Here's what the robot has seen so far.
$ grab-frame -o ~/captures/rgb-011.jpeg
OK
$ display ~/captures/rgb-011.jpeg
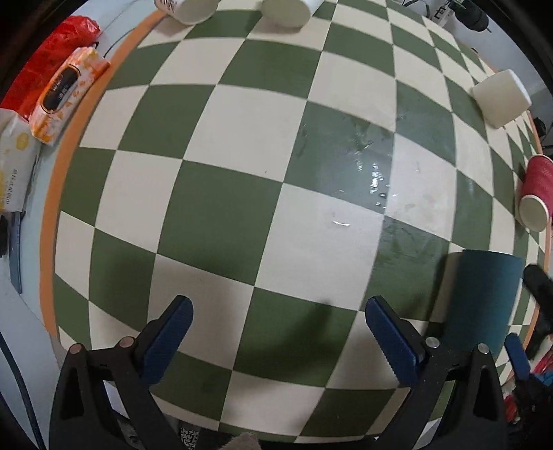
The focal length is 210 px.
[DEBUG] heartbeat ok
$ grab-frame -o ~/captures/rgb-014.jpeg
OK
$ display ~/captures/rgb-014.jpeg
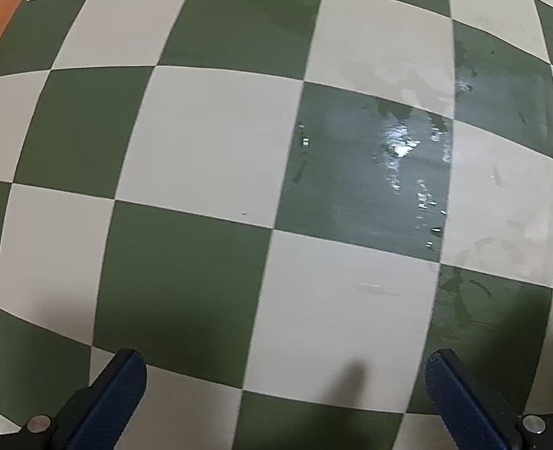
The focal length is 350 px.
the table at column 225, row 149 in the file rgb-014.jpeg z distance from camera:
16 cm
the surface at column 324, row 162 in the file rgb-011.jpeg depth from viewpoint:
15 cm
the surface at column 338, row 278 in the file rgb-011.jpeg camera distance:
15 cm
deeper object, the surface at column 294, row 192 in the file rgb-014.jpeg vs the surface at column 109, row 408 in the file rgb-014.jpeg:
the surface at column 294, row 192 in the file rgb-014.jpeg
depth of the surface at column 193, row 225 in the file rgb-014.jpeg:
15 cm
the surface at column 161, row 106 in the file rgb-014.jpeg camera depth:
16 cm
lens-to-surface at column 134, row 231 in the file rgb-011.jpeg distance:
14 cm
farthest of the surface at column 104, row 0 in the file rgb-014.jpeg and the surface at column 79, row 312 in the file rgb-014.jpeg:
the surface at column 104, row 0 in the file rgb-014.jpeg
